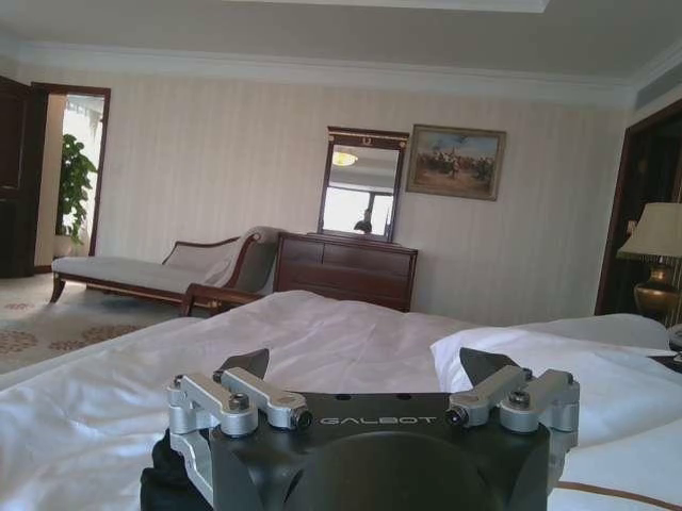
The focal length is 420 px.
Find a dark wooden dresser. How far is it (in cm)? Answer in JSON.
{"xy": [342, 268], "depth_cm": 330.9}
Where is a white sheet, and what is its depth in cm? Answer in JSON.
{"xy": [81, 425], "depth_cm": 57.3}
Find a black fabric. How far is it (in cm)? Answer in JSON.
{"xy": [166, 490], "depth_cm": 42.0}
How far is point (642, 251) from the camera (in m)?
2.19
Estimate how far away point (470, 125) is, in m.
3.54
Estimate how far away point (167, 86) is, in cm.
393.9
